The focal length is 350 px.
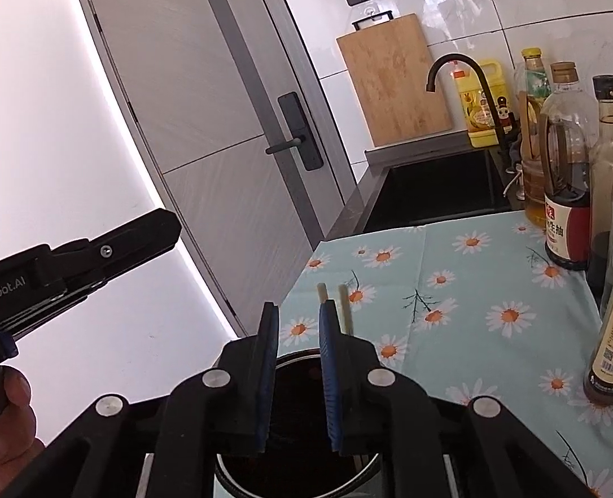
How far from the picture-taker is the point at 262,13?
955 millimetres

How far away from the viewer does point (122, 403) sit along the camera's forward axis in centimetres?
6.8

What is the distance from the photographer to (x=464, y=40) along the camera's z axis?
0.789 metres

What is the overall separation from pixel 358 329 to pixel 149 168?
1.398 meters

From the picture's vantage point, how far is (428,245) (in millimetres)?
566

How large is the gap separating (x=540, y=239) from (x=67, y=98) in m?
1.703

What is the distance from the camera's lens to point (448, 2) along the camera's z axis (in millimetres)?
740

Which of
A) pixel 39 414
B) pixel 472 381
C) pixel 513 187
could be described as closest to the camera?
pixel 472 381

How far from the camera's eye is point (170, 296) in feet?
5.276

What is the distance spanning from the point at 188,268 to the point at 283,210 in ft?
2.225

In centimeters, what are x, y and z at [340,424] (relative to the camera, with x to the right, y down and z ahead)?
(0.8, 4.1, 7.2)

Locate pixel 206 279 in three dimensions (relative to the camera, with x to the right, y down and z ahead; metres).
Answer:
(-0.520, 0.161, 1.752)

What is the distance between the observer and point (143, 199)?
1518 millimetres

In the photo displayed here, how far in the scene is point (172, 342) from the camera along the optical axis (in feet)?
5.218

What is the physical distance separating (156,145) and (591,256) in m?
1.570

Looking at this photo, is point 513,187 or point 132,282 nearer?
point 513,187

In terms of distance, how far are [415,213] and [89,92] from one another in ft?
4.850

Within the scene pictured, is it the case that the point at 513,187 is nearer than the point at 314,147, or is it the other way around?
the point at 513,187

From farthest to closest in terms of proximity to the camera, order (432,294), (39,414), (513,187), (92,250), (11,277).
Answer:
1. (39,414)
2. (513,187)
3. (432,294)
4. (92,250)
5. (11,277)

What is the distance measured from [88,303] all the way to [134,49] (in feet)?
3.606

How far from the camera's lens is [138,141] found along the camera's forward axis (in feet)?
4.675

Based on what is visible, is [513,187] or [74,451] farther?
[513,187]

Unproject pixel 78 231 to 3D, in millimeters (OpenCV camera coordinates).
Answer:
(-950, -58, 1218)
